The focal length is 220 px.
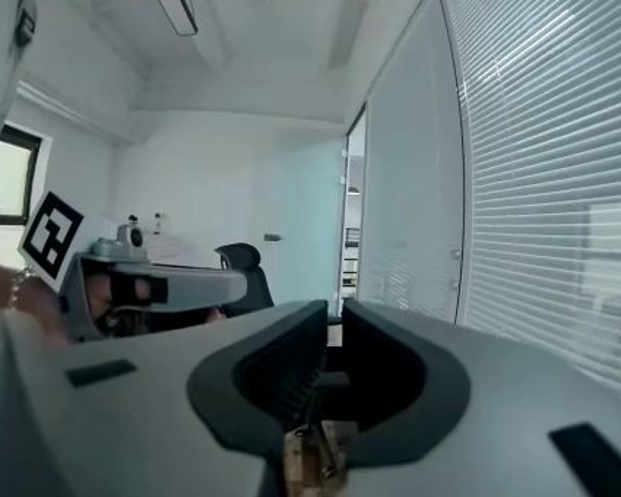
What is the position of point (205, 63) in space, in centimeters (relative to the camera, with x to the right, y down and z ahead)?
(-161.9, -249.1, 231.9)

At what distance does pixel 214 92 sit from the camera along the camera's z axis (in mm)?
2379

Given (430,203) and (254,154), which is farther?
(254,154)

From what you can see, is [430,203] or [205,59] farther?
[205,59]

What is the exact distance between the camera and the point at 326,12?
4.664ft

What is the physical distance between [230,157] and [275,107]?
2.837 feet

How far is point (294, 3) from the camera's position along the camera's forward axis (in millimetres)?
1455

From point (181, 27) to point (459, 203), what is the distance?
2452 mm

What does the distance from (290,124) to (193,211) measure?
1.59m

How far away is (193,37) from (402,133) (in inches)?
104.08

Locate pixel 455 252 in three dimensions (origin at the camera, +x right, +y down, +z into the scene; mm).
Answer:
(464, 30, 630)

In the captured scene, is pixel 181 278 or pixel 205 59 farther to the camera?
pixel 205 59

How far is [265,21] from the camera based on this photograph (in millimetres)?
1712

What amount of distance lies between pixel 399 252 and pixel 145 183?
303.0cm

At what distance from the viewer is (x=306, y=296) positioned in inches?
105.56

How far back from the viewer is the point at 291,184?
2538 mm

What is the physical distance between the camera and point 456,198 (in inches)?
24.18

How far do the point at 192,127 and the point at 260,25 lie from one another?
154.4 centimetres

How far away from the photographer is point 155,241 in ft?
8.20

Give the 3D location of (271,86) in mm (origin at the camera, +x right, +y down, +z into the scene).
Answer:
(-594, -2087, 2408)

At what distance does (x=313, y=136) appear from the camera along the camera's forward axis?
248.9cm

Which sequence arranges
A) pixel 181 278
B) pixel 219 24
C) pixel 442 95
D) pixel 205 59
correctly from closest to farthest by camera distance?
pixel 181 278
pixel 442 95
pixel 219 24
pixel 205 59

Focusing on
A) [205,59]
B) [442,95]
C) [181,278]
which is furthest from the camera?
[205,59]
